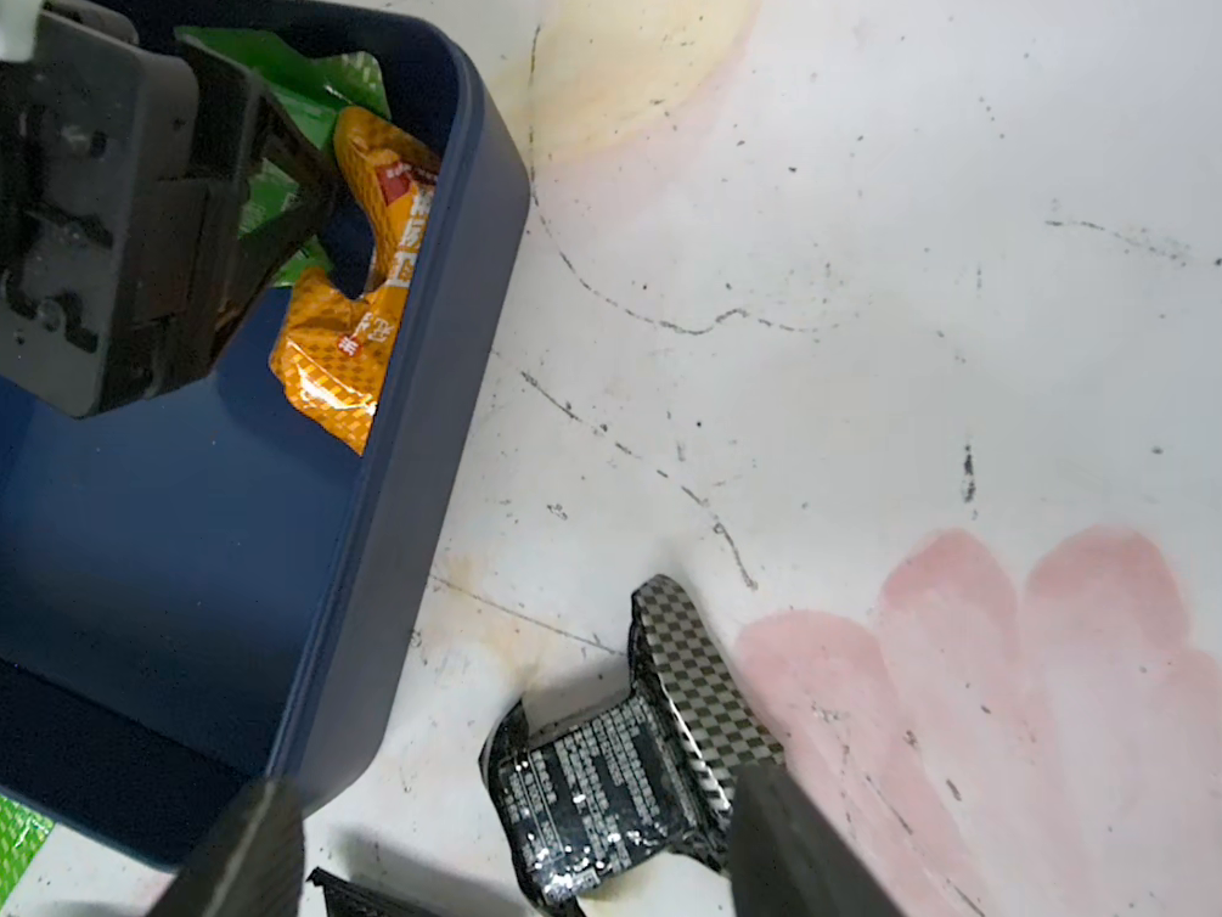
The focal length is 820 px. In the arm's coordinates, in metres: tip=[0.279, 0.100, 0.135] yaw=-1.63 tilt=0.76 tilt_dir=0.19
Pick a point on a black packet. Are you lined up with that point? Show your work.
Black packet: at (614, 770)
Going straight down, the gripper lands at: (611, 708)
Gap right in the picture ≈ 0.001 m
Gap up in the picture ≈ -0.012 m
Picture right, in the arm's axes = (cos(yaw), sin(yaw)) = (cos(-1.63), sin(-1.63)) = (-0.059, -0.998)
Picture up, in the arm's axes = (-sin(yaw), cos(yaw)) = (0.998, -0.059)
Move = gap right * picture right + gap up * picture up = 0.001 * (-0.059, -0.998) + (-0.012) * (0.998, -0.059) = (-0.012, 0.000) m
Target = tip + move = (0.279, 0.100) + (-0.012, 0.000) = (0.267, 0.100) m
Distance to move = sqrt((-0.012)^2 + 0.000^2) = 0.012 m
Lined up (within 0.02 m)? 0.012 < 0.02, so yes
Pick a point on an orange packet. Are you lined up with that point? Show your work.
Orange packet: at (350, 344)
Going straight down, the gripper lands at: (611, 708)
Gap right in the picture ≈ -0.063 m
Gap up in the picture ≈ 0.082 m
Picture right, in the arm's axes = (cos(yaw), sin(yaw)) = (cos(-1.63), sin(-1.63)) = (-0.059, -0.998)
Picture up, in the arm's axes = (-sin(yaw), cos(yaw)) = (0.998, -0.059)
Move = gap right * picture right + gap up * picture up = -0.063 * (-0.059, -0.998) + 0.082 * (0.998, -0.059) = (0.086, 0.058) m
Target = tip + move = (0.279, 0.100) + (0.086, 0.058) = (0.365, 0.158) m
Distance to move = sqrt(0.086^2 + 0.058^2) = 0.104 m
Lined up (within 0.02 m)? 0.104 >= 0.02, so no
